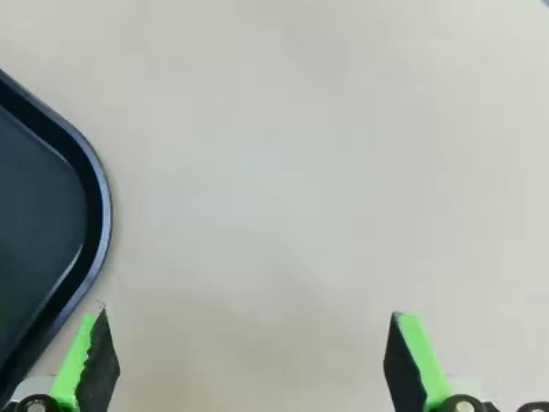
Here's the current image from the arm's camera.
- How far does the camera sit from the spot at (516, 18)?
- 12.2 in
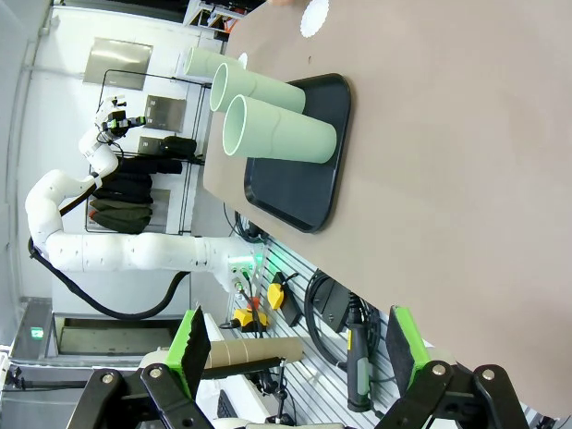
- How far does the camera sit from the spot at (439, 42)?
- 13.5 in
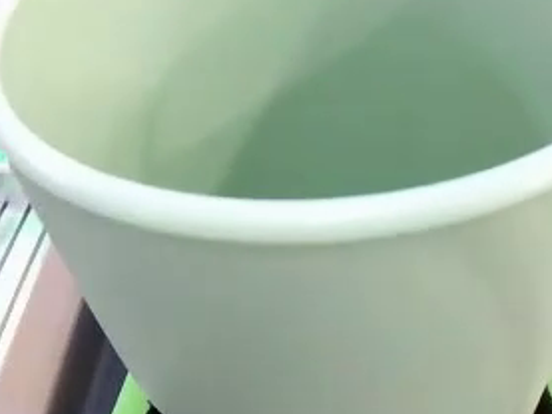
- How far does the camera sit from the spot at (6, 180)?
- 26.8 in
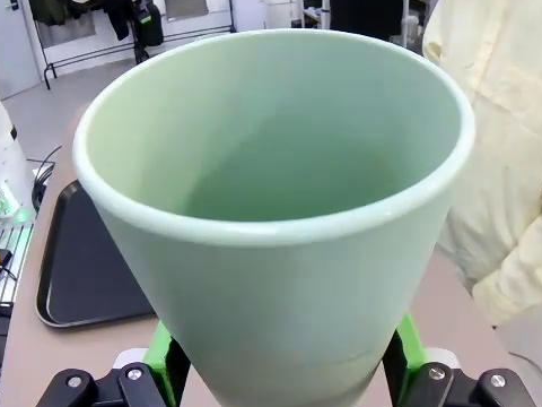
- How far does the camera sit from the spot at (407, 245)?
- 2.5 in
